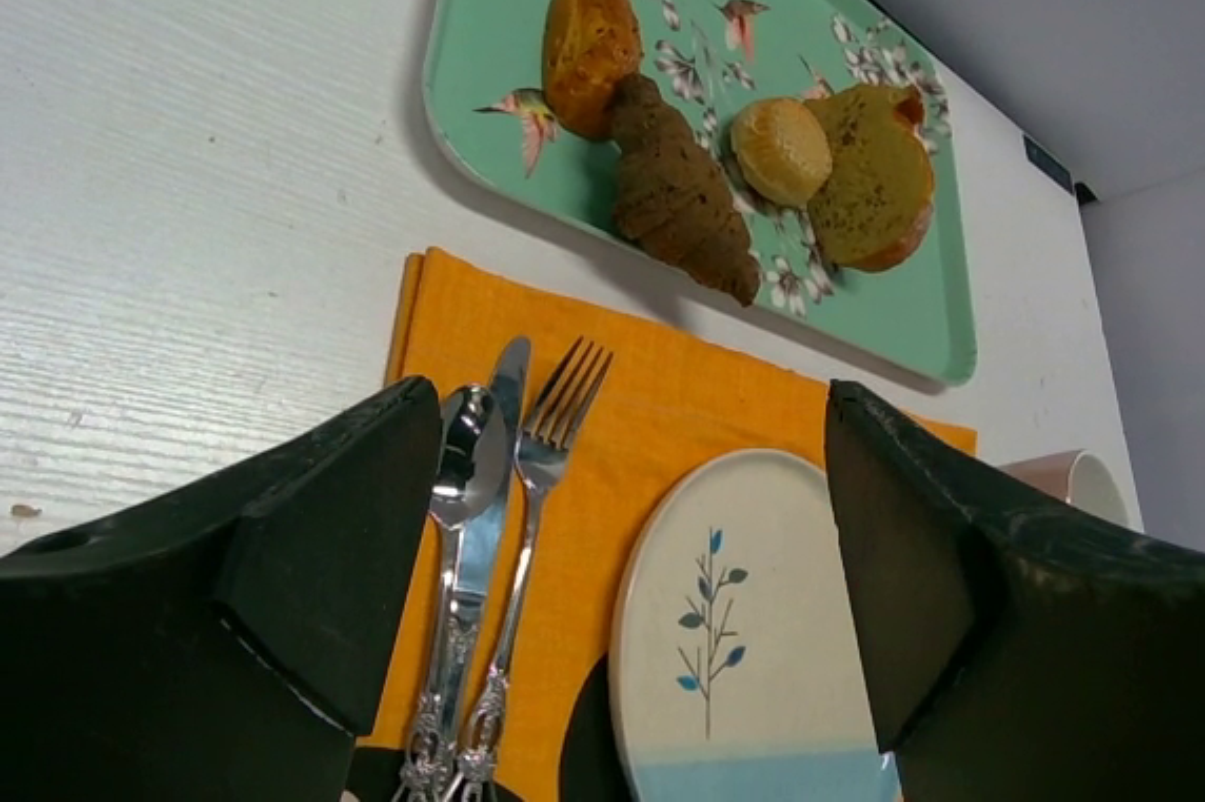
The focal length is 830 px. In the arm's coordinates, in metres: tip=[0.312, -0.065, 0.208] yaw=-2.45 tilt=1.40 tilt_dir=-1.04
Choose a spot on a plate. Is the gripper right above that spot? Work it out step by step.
Plate: at (738, 685)
Going straight down, the gripper lands at: (266, 538)
Gap right in the image ≈ 0.219 m
Gap up in the image ≈ -0.041 m
Image right, in the arm's axes = (cos(yaw), sin(yaw)) = (cos(-2.45), sin(-2.45)) = (-0.770, -0.638)
Image up, in the arm's axes = (-sin(yaw), cos(yaw)) = (0.638, -0.770)
Move = gap right × image right + gap up × image up = 0.219 × (-0.770, -0.638) + (-0.041) × (0.638, -0.770) = (-0.195, -0.108) m
Target = tip + move = (0.312, -0.065) + (-0.195, -0.108) = (0.117, -0.173) m
Length of the move = √((-0.195)² + (-0.108)²) = 0.223 m
Lined up (within 0.02 m)? 0.223 ≥ 0.02, so no
